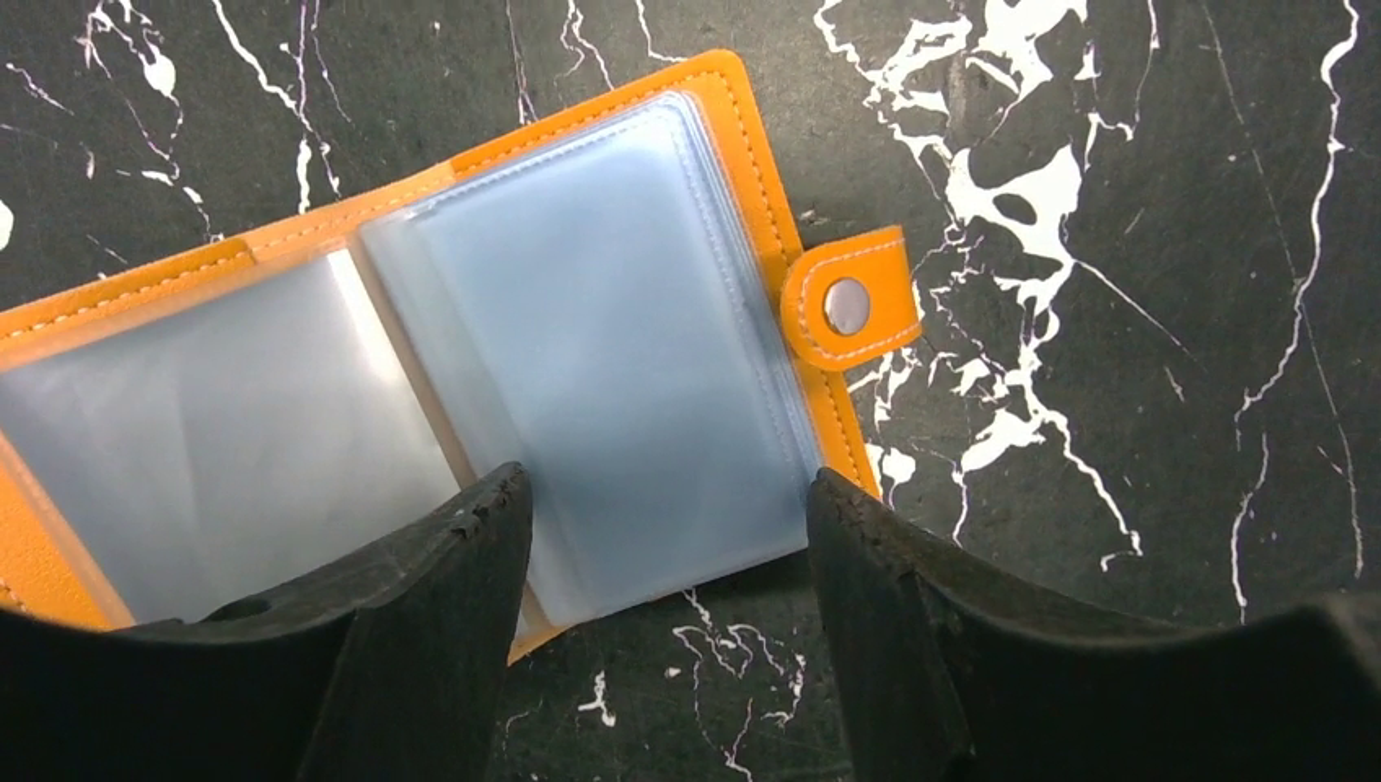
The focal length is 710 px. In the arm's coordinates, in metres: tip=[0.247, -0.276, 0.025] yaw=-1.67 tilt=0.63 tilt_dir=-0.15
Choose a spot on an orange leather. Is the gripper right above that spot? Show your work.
Orange leather: pixel (865, 259)
Where the gripper would land: (666, 481)
Gap right in the picture ≈ 0.032 m
Gap up in the picture ≈ 0.047 m
Picture right, in the arm's axes = (cos(yaw), sin(yaw)) = (cos(-1.67), sin(-1.67)) = (-0.099, -0.995)
Picture up, in the arm's axes = (-sin(yaw), cos(yaw)) = (0.995, -0.099)
Move = gap right × picture right + gap up × picture up = 0.032 × (-0.099, -0.995) + 0.047 × (0.995, -0.099) = (0.044, -0.036) m
Goal = tip + move = (0.247, -0.276) + (0.044, -0.036) = (0.291, -0.312) m
Distance to move = √(0.044² + (-0.036)²) = 0.057 m
Lined up (within 0.02 m)? 0.057 ≥ 0.02, so no
